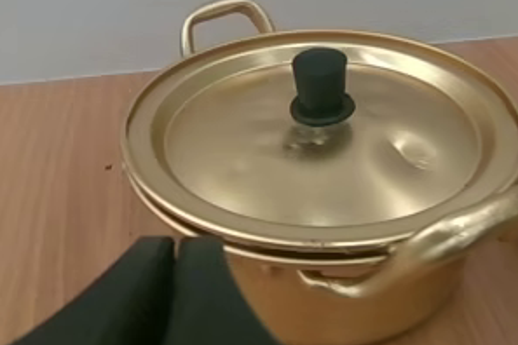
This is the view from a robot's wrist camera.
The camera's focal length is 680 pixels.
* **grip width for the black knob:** 0.020 m.
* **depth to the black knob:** 0.280 m.
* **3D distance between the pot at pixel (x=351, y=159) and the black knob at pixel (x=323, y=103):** 0.029 m.
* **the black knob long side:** 0.032 m.
